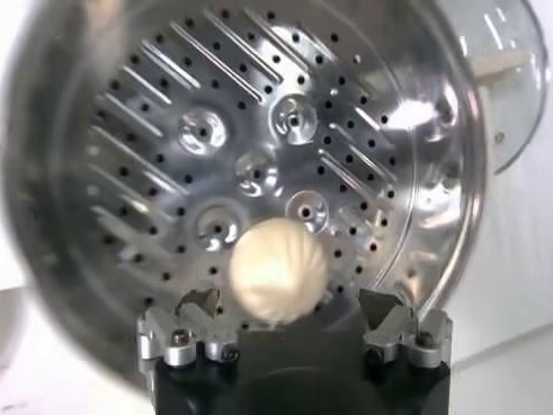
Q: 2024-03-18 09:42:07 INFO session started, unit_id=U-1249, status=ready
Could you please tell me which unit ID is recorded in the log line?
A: The unit ID recorded in the log line is U-1249.
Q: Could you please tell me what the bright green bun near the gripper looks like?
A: The bun near the gripper is actually a pale cream colour rather than green, and it is rounded with faint pleats.
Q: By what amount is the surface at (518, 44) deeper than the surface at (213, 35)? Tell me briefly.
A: That's about 249 millimetres.
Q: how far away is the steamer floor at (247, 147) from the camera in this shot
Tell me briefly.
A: I'd say 291 millimetres.
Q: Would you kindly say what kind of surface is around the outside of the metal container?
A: The container appears to be on a plain white or very pale surface.
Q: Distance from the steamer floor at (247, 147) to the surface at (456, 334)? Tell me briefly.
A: Best guess: 445 millimetres.
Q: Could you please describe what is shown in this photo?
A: The view looks down into a shiny metal steamer with a perforated base that has raised ridges and round dimples. A single pale, rounded item that looks like a pleated bun is near the gripper's jaws at the bottom of the picture. Part of a clear, rounded object that looks like a glass lid is visible at the upper right.
